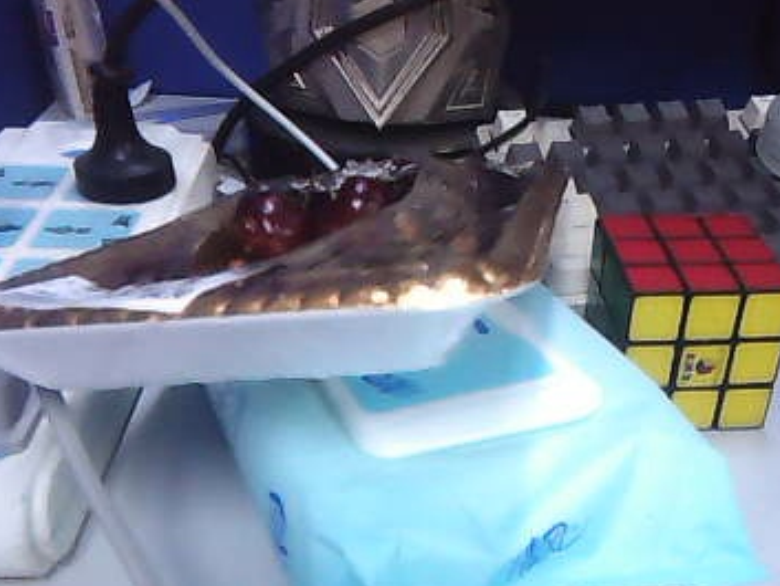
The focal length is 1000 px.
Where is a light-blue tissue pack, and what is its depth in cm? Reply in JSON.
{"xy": [425, 556], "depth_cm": 24.1}
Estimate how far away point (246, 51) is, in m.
0.581
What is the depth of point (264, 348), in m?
0.210
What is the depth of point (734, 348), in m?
0.331
